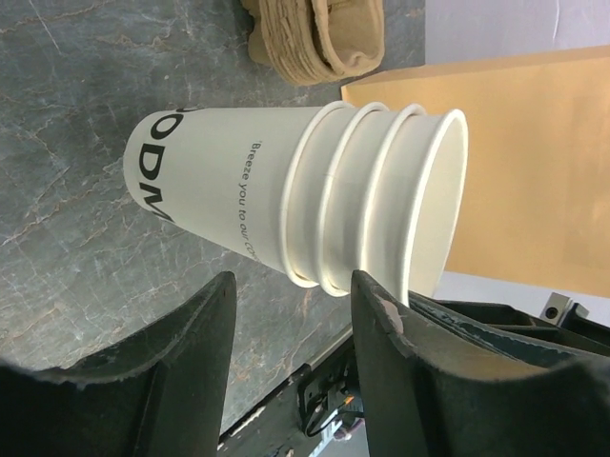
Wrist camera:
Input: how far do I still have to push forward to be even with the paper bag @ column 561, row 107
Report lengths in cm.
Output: 20.7
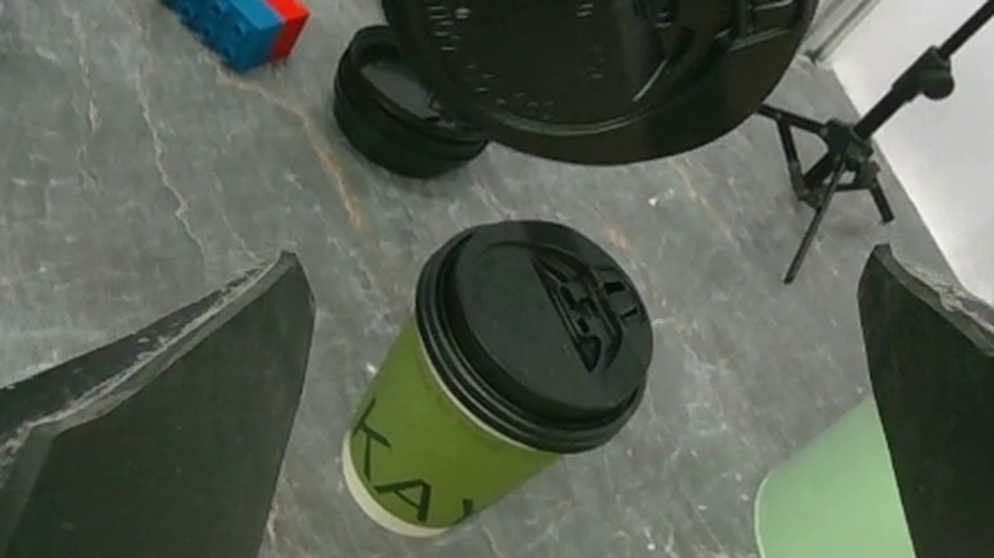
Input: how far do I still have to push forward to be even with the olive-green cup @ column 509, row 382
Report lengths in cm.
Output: 6.2
